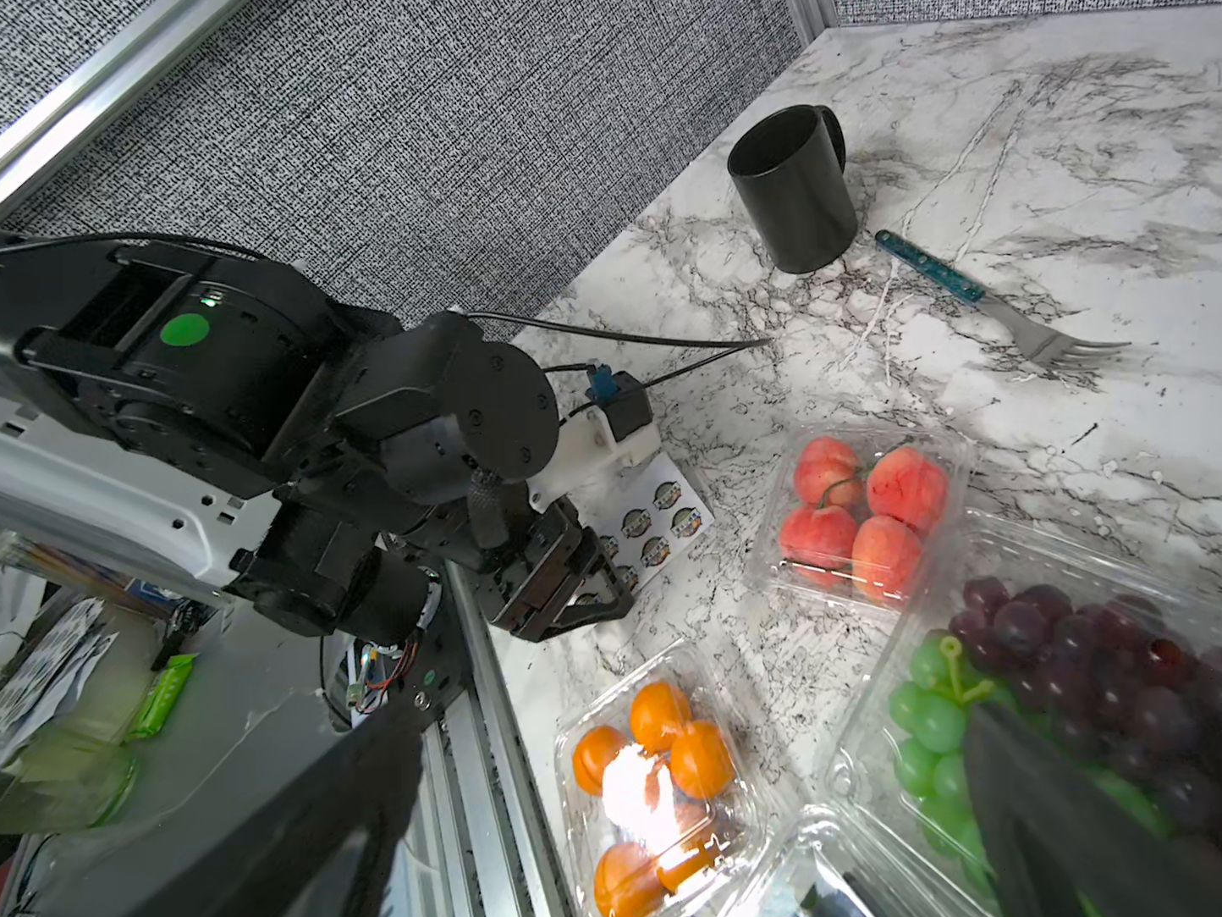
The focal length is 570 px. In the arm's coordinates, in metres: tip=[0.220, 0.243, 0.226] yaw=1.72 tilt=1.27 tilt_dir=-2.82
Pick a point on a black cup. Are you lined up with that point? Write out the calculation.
Black cup: at (795, 232)
Spot straight below the gripper: (914, 876)
Offset right in the picture ≈ 0.004 m
Offset up in the picture ≈ 0.399 m
Picture right, in the arm's axes = (cos(yaw), sin(yaw)) = (cos(1.72), sin(1.72)) = (-0.149, 0.989)
Picture up, in the arm's axes = (-sin(yaw), cos(yaw)) = (-0.989, -0.149)
Move = offset right × picture right + offset up × picture up = 0.004 × (-0.149, 0.989) + 0.399 × (-0.989, -0.149) = (-0.395, -0.055) m
Target = tip + move = (0.220, 0.243) + (-0.395, -0.055) = (-0.175, 0.188) m
Length of the move = √((-0.395)² + (-0.055)²) = 0.399 m
Lined up (within 0.02 m)? 0.399 ≥ 0.02, so no
